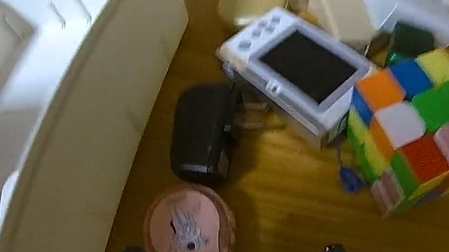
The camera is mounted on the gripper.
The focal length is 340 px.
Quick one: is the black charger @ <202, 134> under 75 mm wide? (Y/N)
Y
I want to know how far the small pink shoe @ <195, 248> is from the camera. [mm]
I'd estimate 159 mm.
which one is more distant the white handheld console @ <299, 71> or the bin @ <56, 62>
The bin is farther.
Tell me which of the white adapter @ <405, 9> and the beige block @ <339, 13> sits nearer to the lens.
Pretty sure it's the white adapter.
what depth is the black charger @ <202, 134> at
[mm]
179 mm.
